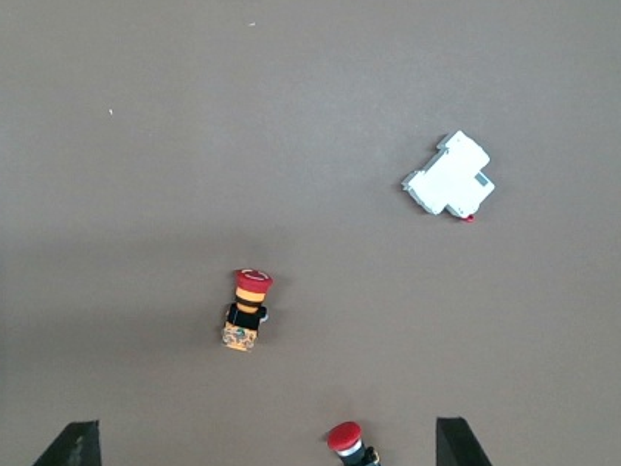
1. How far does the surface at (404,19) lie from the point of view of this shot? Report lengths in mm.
about 575 mm
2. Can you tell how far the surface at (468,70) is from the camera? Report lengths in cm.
about 58.3 cm
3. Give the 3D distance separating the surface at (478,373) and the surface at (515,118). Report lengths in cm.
about 27.4 cm
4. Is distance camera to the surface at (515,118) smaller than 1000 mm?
yes
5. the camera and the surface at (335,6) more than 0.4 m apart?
yes
